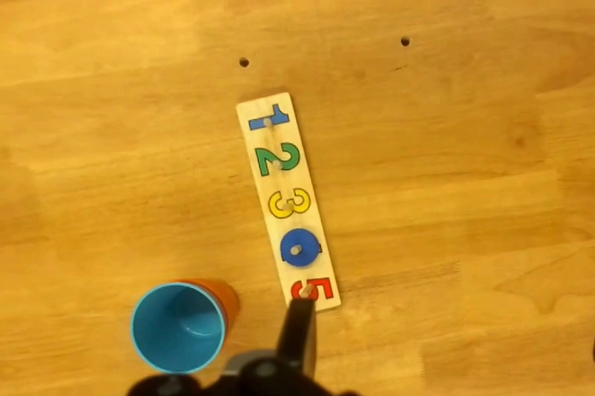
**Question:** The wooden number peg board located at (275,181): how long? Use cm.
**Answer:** I make the wooden number peg board located at (275,181) about 20.5 centimeters.

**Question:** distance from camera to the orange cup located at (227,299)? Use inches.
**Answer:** Approximately 19.1 inches.

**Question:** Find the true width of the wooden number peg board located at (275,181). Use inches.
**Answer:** About 2.2 inches, judging by the image.

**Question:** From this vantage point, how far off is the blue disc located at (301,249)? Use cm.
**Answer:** Approximately 53.4 centimeters.

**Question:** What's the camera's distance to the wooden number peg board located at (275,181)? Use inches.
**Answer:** The camera is 20.8 inches from the wooden number peg board located at (275,181).

